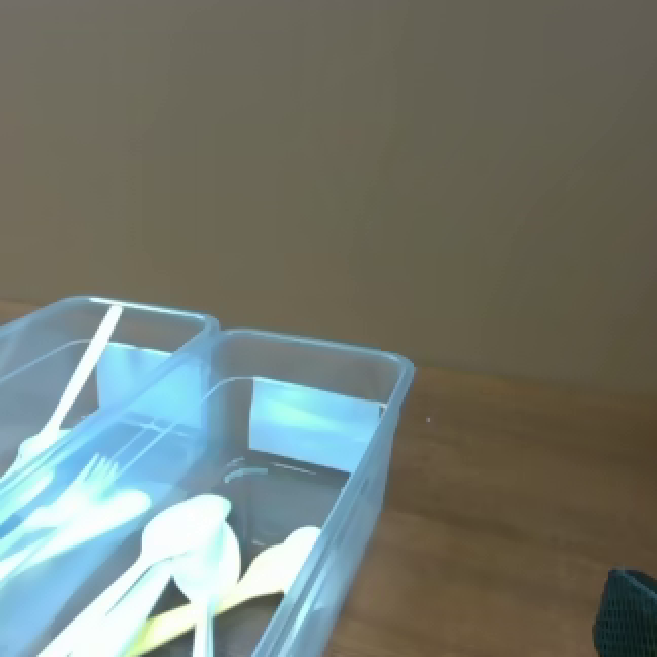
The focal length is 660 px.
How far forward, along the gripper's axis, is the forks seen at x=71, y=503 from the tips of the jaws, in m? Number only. 0.262
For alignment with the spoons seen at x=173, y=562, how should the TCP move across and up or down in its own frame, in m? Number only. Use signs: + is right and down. [-0.057, 0.174]
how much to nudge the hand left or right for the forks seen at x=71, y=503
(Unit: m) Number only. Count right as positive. -0.130
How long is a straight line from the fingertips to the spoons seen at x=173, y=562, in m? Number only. 0.272
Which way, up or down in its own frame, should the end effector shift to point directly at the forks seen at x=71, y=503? down
